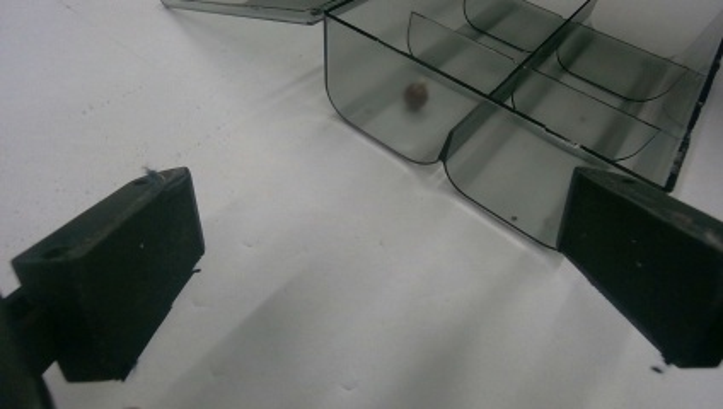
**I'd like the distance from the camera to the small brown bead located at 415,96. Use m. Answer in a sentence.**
Seen from the camera, the small brown bead located at 415,96 lies at a depth of 0.128m.

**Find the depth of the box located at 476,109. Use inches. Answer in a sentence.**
In camera coordinates, the box located at 476,109 has a depth of 4.5in.

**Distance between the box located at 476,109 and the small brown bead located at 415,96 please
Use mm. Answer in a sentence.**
A straight line from the box located at 476,109 to the small brown bead located at 415,96 would be 23mm long.

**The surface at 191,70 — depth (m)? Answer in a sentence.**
From the viewpoint of this photo, the surface at 191,70 is 0.174m away.

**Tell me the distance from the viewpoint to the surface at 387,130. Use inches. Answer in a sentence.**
From where the picture was taken, the surface at 387,130 is about 5.9in away.

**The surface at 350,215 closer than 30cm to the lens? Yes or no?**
yes

